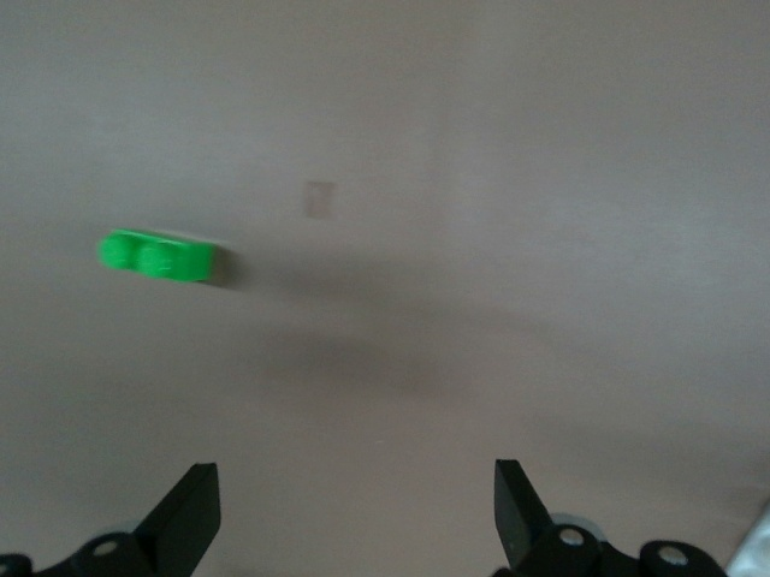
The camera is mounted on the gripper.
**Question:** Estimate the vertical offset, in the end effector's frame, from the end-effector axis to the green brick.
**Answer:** Approximately 0.075 metres up.

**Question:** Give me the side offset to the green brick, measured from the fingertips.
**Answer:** 0.163 metres to the left to line up with the green brick.

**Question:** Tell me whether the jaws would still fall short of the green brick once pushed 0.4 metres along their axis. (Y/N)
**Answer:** N

